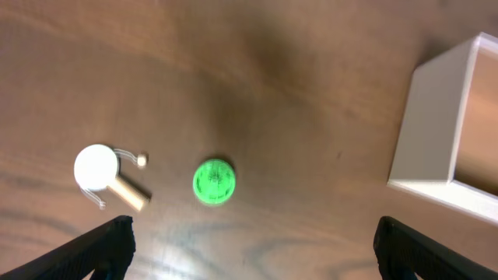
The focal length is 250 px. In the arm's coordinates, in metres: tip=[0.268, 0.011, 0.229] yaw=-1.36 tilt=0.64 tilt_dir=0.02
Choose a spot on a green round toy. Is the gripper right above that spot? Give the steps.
Green round toy: pixel (213, 183)
Spot straight below the gripper: (223, 198)
Error right in the image: about -0.013 m
Error up in the image: about 0.018 m
Image right, in the arm's axes = (cos(yaw), sin(yaw)) = (cos(-1.36), sin(-1.36)) = (0.209, -0.978)
Image up, in the arm's axes = (-sin(yaw), cos(yaw)) = (0.978, 0.209)
Move = error right * image right + error up * image up = -0.013 * (0.209, -0.978) + 0.018 * (0.978, 0.209) = (0.015, 0.016) m
New position = tip + move = (0.268, 0.011) + (0.015, 0.016) = (0.283, 0.027) m
Length of the move = sqrt(0.015^2 + 0.016^2) = 0.022 m
Lined up (within 0.02 m)? 0.022 >= 0.02, so no
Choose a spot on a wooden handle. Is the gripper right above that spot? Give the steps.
Wooden handle: pixel (120, 187)
Spot straight below the gripper: (223, 198)
Error right in the image: about -0.125 m
Error up in the image: about 0.012 m
Image right, in the arm's axes = (cos(yaw), sin(yaw)) = (cos(-1.36), sin(-1.36)) = (0.209, -0.978)
Image up, in the arm's axes = (-sin(yaw), cos(yaw)) = (0.978, 0.209)
Move = error right * image right + error up * image up = -0.125 * (0.209, -0.978) + 0.012 * (0.978, 0.209) = (-0.014, 0.125) m
New position = tip + move = (0.268, 0.011) + (-0.014, 0.125) = (0.254, 0.136) m
Length of the move = sqrt((-0.014)^2 + 0.125^2) = 0.126 m
Lined up (within 0.02 m)? 0.126 >= 0.02, so no
